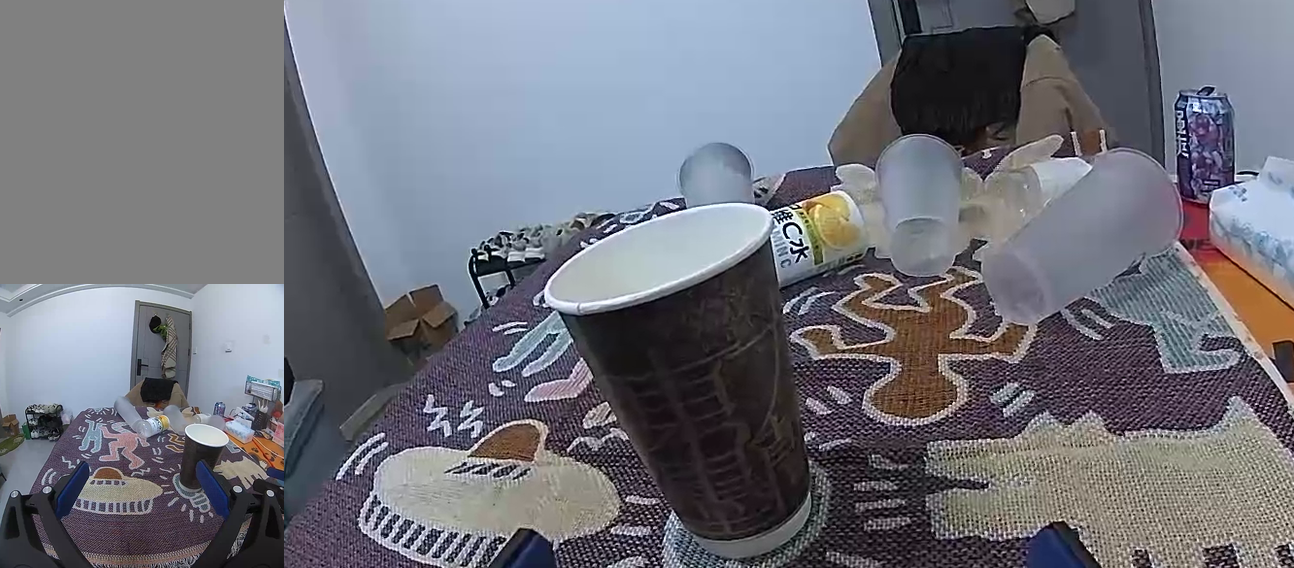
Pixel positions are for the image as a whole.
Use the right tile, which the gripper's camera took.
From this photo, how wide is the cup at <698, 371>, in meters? Around 0.070m
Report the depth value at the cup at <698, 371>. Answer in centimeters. Around 19.6cm
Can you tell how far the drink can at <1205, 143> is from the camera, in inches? Around 17.6in
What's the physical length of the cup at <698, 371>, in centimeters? Around 13.9cm
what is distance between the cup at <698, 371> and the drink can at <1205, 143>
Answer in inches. Around 21.4in
